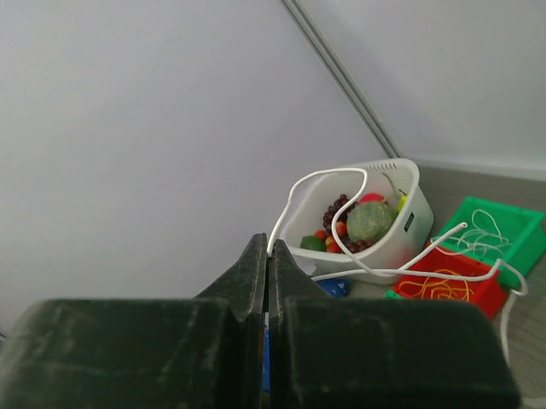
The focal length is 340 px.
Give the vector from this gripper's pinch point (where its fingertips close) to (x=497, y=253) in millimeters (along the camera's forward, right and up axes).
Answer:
(458, 413, -73)

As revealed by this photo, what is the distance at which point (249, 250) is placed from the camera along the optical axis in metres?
0.123

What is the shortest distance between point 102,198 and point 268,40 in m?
0.549

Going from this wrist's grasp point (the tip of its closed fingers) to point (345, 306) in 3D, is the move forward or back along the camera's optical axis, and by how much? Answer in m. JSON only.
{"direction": "back", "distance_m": 0.115}

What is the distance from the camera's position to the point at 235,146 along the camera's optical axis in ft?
2.799

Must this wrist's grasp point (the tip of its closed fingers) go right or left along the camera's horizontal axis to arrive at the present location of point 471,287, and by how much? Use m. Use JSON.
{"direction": "right", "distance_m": 0.348}

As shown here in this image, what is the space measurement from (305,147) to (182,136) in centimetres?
33.4

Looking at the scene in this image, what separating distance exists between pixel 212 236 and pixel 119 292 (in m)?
0.261

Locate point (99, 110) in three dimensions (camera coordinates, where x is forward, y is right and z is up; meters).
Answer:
(0.717, -0.379, 0.203)

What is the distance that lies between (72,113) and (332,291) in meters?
0.693

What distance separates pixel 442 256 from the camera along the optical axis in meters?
0.614

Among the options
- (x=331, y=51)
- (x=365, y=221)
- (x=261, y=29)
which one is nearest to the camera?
(x=365, y=221)

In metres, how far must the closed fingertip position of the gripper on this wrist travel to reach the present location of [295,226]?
0.771

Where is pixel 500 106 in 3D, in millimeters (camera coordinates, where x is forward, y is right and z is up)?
(637, 436, 189)

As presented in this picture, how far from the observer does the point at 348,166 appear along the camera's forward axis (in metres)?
0.998

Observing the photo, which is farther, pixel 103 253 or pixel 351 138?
pixel 351 138

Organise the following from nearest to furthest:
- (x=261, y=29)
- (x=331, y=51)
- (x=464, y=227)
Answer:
1. (x=464, y=227)
2. (x=261, y=29)
3. (x=331, y=51)

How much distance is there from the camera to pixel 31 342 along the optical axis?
3.2 cm

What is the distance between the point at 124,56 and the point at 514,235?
2.800 ft

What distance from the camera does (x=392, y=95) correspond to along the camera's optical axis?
33.08 inches

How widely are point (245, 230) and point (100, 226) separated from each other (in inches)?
13.96

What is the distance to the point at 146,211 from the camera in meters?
0.800

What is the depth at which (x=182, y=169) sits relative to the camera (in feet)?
2.665

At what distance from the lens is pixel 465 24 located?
1.850 feet

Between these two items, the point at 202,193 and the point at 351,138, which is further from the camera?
the point at 351,138

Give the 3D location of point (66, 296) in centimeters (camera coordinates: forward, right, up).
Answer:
(77.0, -48.3, -21.4)
